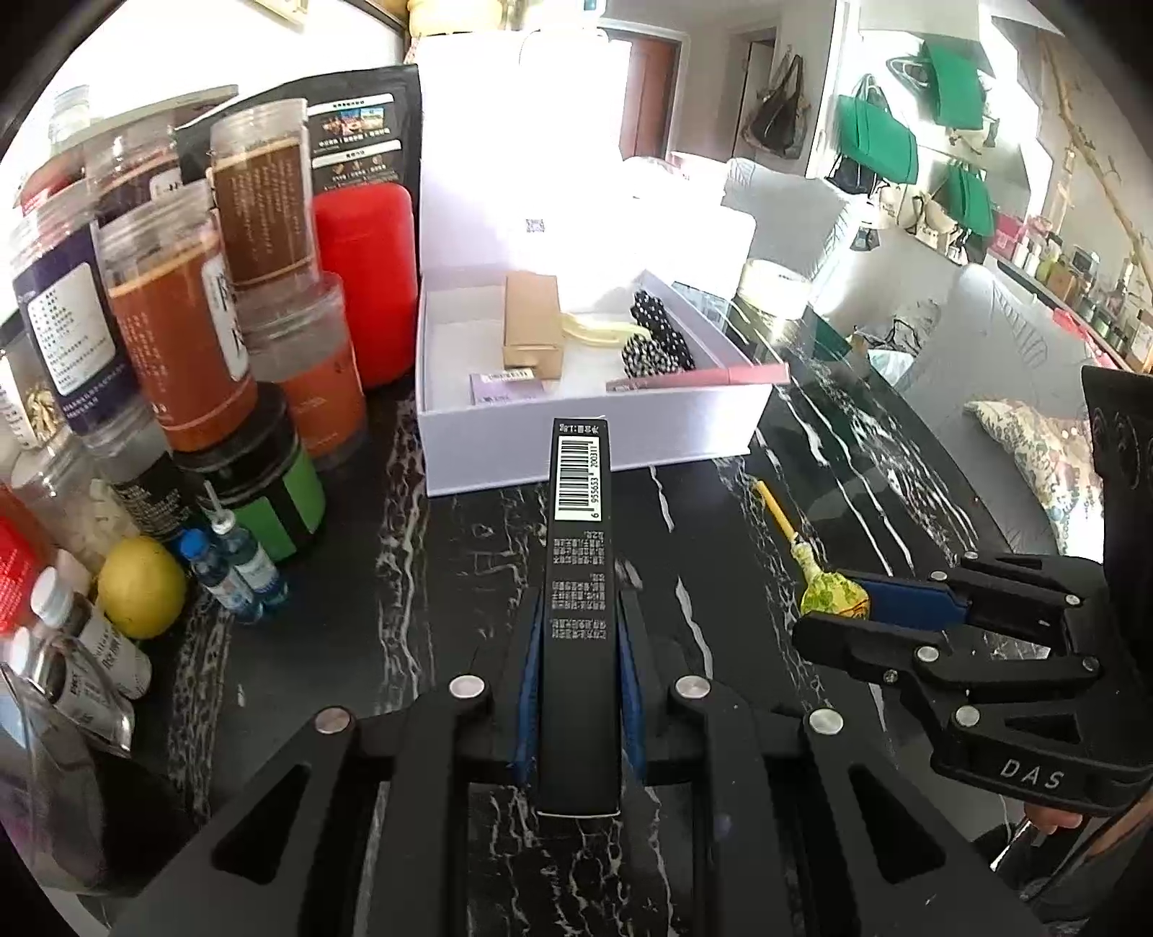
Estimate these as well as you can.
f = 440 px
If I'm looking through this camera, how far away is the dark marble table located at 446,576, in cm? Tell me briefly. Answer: Maybe 21.7cm.
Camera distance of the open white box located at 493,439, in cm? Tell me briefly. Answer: Maybe 23.6cm.
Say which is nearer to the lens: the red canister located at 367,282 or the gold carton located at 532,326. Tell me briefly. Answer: The red canister, by the look of it.
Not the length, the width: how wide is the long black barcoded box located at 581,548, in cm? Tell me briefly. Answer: 1.7cm wide.
